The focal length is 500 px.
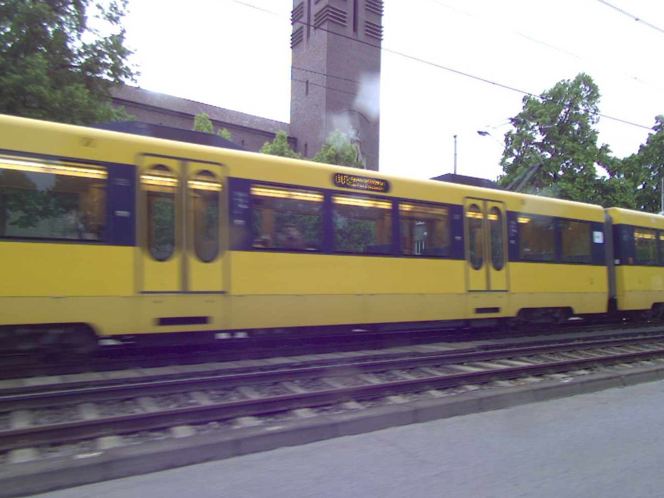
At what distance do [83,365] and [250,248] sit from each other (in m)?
4.04

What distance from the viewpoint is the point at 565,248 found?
16882 mm

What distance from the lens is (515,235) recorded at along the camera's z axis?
1288cm

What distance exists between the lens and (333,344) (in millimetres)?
9938

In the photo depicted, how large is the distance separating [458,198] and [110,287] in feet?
25.4

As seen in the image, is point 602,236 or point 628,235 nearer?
point 602,236

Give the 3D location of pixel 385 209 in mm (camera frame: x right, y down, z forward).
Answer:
(1380, -993, 13064)

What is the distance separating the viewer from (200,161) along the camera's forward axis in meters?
8.08

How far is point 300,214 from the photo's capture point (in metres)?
12.1

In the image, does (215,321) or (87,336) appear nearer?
(87,336)

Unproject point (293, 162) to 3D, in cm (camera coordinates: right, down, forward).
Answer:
(-72, -153, 914)

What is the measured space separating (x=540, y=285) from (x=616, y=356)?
399 cm

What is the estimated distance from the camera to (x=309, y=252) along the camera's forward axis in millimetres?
9152

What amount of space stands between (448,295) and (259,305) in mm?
4675

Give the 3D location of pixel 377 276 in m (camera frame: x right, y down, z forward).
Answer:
(0.91, 0.54, 9.99)

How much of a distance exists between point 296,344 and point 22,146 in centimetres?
647

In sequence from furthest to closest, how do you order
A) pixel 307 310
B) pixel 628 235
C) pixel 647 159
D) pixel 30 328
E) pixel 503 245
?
pixel 647 159, pixel 628 235, pixel 503 245, pixel 307 310, pixel 30 328

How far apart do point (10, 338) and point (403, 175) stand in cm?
782

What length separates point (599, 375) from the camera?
7.14 m

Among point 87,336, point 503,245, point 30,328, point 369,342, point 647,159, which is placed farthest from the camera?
point 647,159

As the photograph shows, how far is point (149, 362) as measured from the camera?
25.9 feet

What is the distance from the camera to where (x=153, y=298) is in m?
7.50

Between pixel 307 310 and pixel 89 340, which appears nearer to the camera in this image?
pixel 89 340
